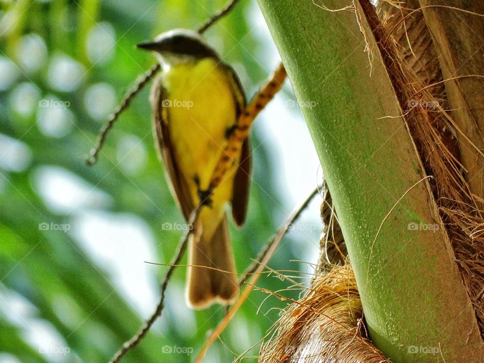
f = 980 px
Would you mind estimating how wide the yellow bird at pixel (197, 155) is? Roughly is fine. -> roughly 5 cm
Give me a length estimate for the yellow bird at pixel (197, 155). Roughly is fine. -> That's around 17 cm.
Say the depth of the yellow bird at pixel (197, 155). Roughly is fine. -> It's about 60 cm away.
